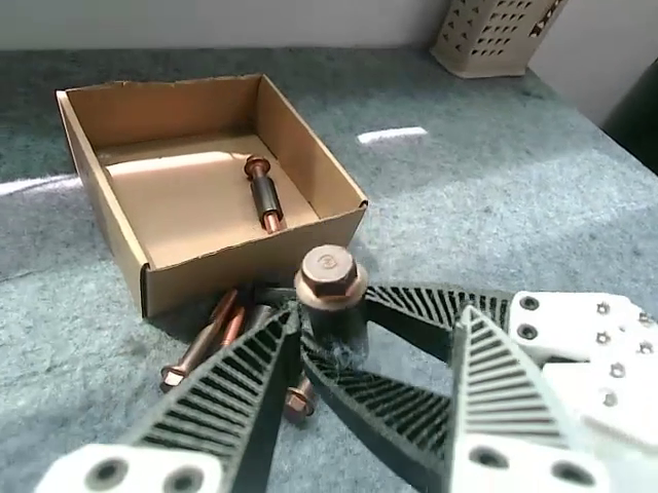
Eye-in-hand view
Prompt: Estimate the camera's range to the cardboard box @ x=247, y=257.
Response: 27.4 cm.

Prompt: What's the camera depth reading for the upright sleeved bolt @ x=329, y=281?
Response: 12.3 cm.

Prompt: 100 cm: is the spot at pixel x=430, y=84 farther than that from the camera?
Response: No.

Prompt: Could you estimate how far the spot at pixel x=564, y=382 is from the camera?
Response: 11.3 cm.

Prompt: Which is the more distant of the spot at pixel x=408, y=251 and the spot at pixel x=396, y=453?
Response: The spot at pixel x=408, y=251.

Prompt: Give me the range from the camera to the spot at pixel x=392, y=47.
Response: 59.7 cm.

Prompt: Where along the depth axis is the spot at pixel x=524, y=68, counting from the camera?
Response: 65.8 cm.

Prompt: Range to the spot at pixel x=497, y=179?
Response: 46.7 cm.

